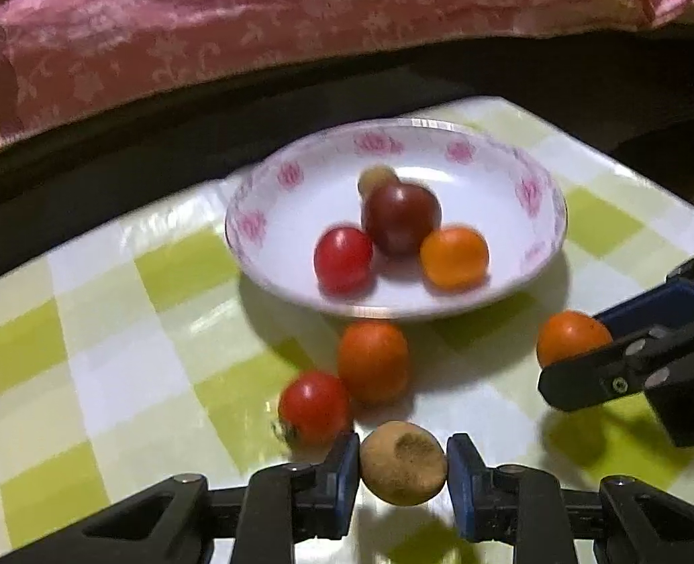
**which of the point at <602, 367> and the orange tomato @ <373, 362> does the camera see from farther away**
The orange tomato @ <373, 362>

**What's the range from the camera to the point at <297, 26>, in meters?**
0.334 meters

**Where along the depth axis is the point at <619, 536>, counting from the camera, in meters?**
0.073 meters

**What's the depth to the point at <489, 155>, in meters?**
0.307 meters

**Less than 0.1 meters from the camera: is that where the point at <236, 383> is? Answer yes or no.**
No

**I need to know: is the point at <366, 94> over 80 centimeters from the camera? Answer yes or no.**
No

